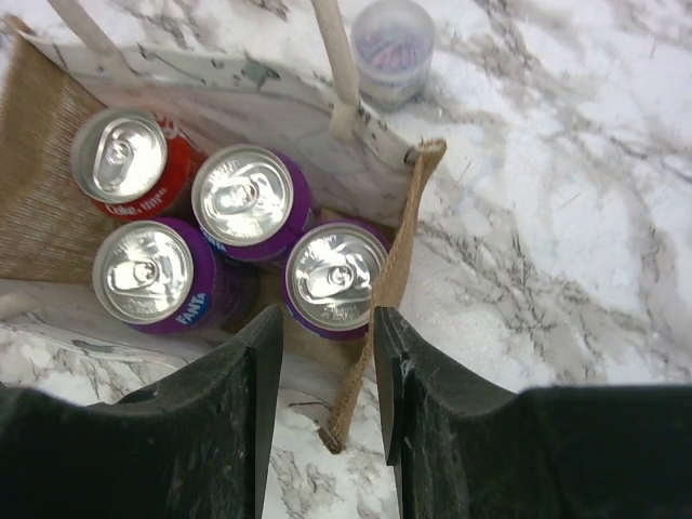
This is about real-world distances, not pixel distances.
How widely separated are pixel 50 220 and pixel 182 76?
0.370 feet

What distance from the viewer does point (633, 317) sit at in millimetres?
314

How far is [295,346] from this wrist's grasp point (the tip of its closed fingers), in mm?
185

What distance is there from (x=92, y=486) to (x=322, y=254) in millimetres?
178

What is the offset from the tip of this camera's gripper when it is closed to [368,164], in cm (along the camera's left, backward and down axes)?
(-1.7, -7.3, -6.9)

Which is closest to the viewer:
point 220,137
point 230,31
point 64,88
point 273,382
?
point 273,382

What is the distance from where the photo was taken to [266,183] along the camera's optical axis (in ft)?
0.733

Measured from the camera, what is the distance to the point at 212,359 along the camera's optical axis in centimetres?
9.5

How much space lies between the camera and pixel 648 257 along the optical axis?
318 mm

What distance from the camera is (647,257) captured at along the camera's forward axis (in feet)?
1.042

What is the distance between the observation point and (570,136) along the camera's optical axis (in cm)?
33.2

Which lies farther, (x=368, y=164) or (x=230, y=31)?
(x=230, y=31)

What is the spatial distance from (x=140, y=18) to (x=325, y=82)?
280 mm

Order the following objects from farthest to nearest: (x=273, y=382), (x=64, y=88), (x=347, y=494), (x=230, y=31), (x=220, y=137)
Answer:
(x=230, y=31), (x=347, y=494), (x=220, y=137), (x=64, y=88), (x=273, y=382)

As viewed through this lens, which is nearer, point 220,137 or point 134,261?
point 134,261

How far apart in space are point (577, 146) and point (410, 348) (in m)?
0.303

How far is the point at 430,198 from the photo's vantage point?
1.092ft

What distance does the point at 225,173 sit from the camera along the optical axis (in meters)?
0.226

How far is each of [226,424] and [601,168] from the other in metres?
0.349

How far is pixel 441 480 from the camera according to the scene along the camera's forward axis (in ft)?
0.202

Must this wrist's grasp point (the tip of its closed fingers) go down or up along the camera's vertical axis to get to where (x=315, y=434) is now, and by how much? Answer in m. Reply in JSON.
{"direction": "down", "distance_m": 0.111}

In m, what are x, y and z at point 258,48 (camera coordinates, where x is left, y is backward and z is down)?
(0.075, -0.356, -0.180)

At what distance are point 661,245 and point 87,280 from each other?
418 millimetres

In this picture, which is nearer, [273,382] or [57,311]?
[273,382]

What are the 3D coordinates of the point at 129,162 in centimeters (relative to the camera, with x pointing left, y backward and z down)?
(11.8, -22.7, -5.3)

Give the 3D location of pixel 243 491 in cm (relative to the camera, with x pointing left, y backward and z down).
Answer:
(2.2, -8.8, 4.8)

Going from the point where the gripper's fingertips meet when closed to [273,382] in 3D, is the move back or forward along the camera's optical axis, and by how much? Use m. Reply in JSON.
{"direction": "back", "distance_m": 0.024}
